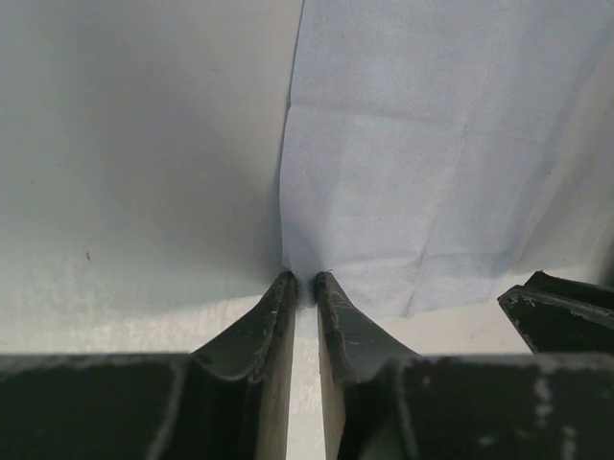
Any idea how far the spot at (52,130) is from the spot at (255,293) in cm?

Approx. 8.0cm

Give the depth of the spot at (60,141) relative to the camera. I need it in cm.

Approx. 10.2cm

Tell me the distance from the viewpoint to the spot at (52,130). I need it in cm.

Approx. 10.0cm

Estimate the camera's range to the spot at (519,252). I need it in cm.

Approx. 20.9cm

